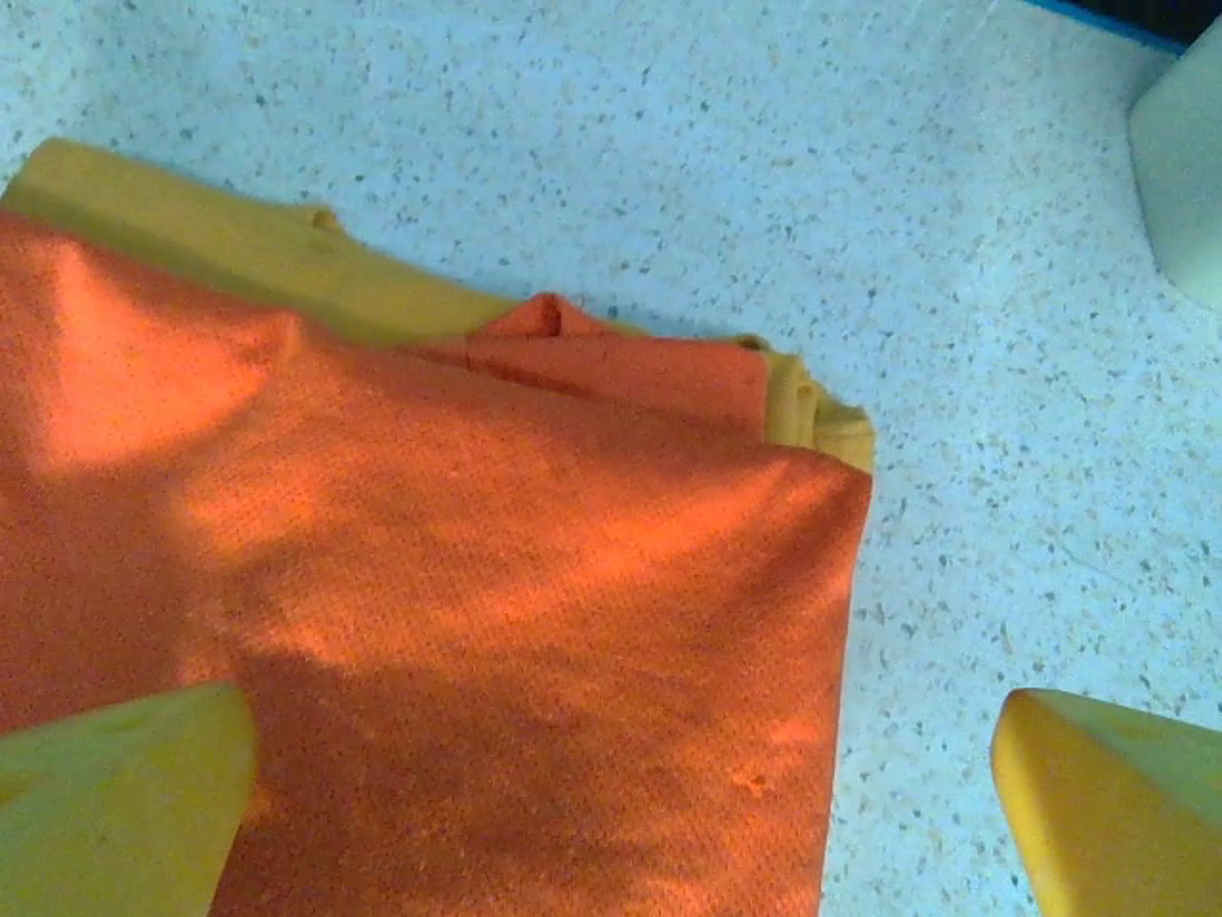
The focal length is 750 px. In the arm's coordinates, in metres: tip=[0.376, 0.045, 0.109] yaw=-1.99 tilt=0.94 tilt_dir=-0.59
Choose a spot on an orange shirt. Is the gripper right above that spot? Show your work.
Orange shirt: pixel (478, 631)
Spot straight below the gripper: (569, 753)
Gap right in the image: about -0.018 m
Gap up in the image: about 0.020 m
Image right, in the arm's axes = (cos(yaw), sin(yaw)) = (cos(-1.99), sin(-1.99)) = (-0.407, -0.913)
Image up, in the arm's axes = (-sin(yaw), cos(yaw)) = (0.913, -0.407)
Move = gap right * image right + gap up * image up = -0.018 * (-0.407, -0.913) + 0.020 * (0.913, -0.407) = (0.026, 0.008) m
New position = tip + move = (0.376, 0.045) + (0.026, 0.008) = (0.402, 0.053) m
Length of the move = sqrt(0.026^2 + 0.008^2) = 0.027 m
Lined up (within 0.02 m)? 0.027 >= 0.02, so no
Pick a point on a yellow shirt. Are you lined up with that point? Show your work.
Yellow shirt: pixel (230, 239)
Spot straight below the gripper: (569, 753)
Gap right in the image: about -0.088 m
Gap up in the image: about 0.121 m
Image right, in the arm's axes = (cos(yaw), sin(yaw)) = (cos(-1.99), sin(-1.99)) = (-0.407, -0.913)
Image up, in the arm's axes = (-sin(yaw), cos(yaw)) = (0.913, -0.407)
Move = gap right * image right + gap up * image up = -0.088 * (-0.407, -0.913) + 0.121 * (0.913, -0.407) = (0.146, 0.031) m
New position = tip + move = (0.376, 0.045) + (0.146, 0.031) = (0.522, 0.076) m
Length of the move = sqrt(0.146^2 + 0.031^2) = 0.149 m
Lined up (within 0.02 m)? 0.149 >= 0.02, so no
